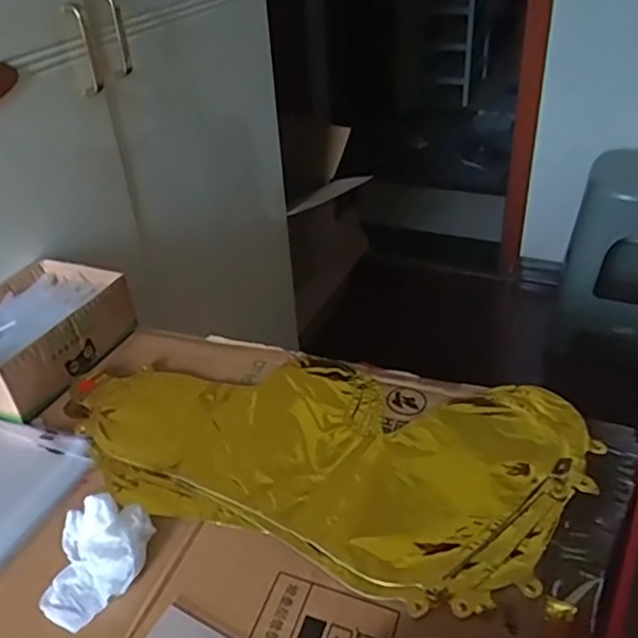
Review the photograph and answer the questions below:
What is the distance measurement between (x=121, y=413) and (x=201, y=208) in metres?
0.859

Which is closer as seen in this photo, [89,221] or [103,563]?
[103,563]

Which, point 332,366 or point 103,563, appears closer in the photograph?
point 103,563

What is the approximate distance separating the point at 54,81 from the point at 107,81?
0.085 meters

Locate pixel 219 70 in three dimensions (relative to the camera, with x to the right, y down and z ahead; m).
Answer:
(-0.204, -0.510, 1.269)

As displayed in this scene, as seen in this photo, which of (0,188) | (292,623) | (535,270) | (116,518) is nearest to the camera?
(292,623)

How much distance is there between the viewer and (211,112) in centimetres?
130.7

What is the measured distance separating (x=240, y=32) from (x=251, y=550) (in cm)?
106.4

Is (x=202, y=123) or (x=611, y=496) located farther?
(x=202, y=123)

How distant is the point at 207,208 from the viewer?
1395mm

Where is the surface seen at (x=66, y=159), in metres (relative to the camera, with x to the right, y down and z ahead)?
(-0.336, -0.212, 0.821)

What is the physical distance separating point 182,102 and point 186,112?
23 mm

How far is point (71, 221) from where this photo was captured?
34.08 inches

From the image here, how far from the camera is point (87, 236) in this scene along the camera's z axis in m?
0.886

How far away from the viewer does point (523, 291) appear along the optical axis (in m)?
2.278

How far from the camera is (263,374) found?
647 mm

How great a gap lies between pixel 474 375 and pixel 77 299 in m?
1.672

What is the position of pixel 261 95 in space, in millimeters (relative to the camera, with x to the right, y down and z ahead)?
(-120, -467, 1296)

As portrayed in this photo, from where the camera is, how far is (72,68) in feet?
2.469

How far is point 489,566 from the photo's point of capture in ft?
1.520

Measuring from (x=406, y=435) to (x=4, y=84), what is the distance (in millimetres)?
560

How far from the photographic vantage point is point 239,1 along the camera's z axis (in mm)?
1186

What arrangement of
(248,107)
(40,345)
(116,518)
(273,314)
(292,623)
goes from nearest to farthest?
1. (292,623)
2. (116,518)
3. (40,345)
4. (248,107)
5. (273,314)
